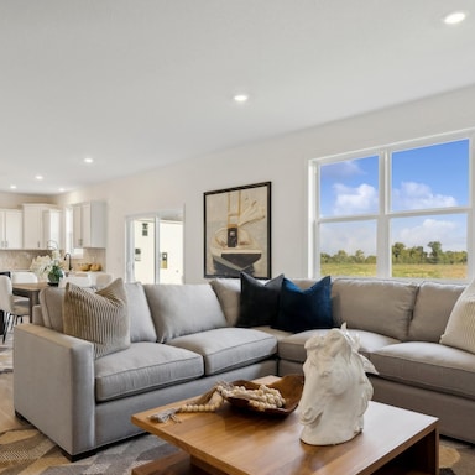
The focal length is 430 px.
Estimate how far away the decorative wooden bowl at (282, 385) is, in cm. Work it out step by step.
Endpoints: (227, 400), (302, 391)
Real span ≈ 36.7 cm
Apparent span = √((302 - 227)² + (400 - 391)²) = 76 px
Distance from the camera = focal length · real span / apparent span = 430 · 36.7 / 76 = 207.6 cm
